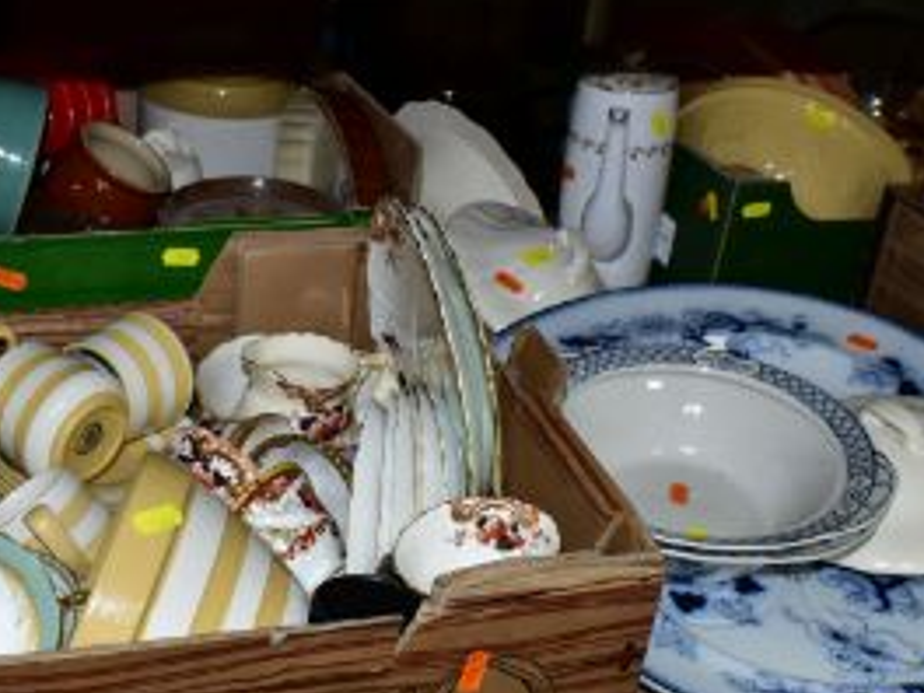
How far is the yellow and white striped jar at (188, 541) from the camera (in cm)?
67.6
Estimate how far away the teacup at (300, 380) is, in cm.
89.0
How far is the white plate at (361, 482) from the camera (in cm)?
78.2
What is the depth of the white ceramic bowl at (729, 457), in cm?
91.3
